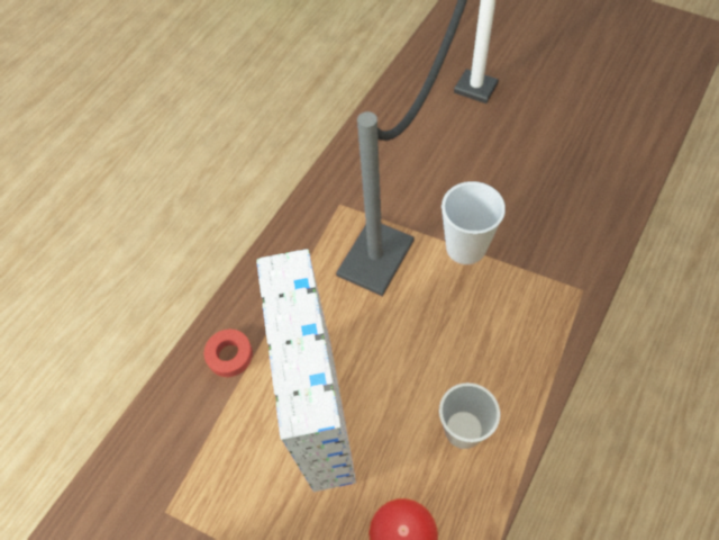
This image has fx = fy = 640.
If I'm looking through this camera, how far away is the cup seen at (473, 216) in cm?
95.4 centimeters.
Would you say the box seen at (305, 371) sits under 30 centimeters away from the camera? True or false?
False.
Distance between the cup seen at (473, 216) and the box seen at (305, 371) please
Give it in cm.
43.9 centimeters.
Tell me: point (388, 510) or point (666, 192), which is nearer the camera?
Point (388, 510).
What's the as-the-crow-flies distance from point (388, 510) to point (631, 300) in cm?
114.3 centimeters.
